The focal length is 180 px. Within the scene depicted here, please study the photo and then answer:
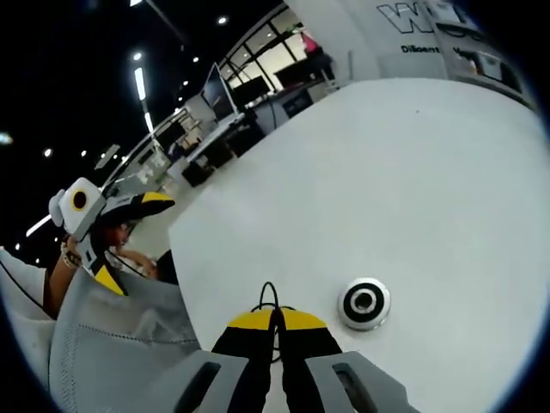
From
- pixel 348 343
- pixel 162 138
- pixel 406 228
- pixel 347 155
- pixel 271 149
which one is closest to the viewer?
pixel 348 343

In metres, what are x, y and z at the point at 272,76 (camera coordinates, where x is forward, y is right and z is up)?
(2.862, -0.091, 2.901)

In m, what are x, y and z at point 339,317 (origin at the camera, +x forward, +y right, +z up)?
(0.129, 0.051, -0.082)

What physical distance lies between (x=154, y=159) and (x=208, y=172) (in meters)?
1.989

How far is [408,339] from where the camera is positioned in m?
0.085

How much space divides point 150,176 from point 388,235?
5.081 meters

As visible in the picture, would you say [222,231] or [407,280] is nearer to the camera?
[407,280]

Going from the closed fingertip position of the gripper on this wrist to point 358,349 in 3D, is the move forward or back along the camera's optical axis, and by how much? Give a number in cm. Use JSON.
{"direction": "back", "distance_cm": 2.4}

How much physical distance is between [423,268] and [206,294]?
25.5 centimetres

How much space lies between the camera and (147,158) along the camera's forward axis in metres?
3.605

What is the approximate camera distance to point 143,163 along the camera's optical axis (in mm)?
3602

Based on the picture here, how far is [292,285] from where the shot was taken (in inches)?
6.84

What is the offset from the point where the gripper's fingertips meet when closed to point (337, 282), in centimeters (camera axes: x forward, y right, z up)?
(2.7, 5.1, 0.4)

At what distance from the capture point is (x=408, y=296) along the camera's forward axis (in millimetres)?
108

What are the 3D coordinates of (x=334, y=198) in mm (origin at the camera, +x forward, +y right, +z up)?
(229, 75, 27)

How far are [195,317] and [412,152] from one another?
15.49 inches

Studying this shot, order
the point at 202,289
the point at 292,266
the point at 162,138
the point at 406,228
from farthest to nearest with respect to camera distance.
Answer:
the point at 162,138
the point at 202,289
the point at 292,266
the point at 406,228

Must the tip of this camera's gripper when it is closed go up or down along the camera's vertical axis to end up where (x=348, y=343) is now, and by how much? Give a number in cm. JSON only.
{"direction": "down", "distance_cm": 3.6}

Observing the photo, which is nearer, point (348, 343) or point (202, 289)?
point (348, 343)

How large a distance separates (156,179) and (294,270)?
4.984m

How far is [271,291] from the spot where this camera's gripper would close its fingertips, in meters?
0.058

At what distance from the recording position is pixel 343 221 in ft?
0.645

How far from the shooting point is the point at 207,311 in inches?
7.85

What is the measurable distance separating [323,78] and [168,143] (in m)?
2.664

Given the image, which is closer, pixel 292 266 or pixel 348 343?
pixel 348 343

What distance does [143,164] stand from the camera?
11.847 ft

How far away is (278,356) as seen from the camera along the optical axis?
12.6 centimetres
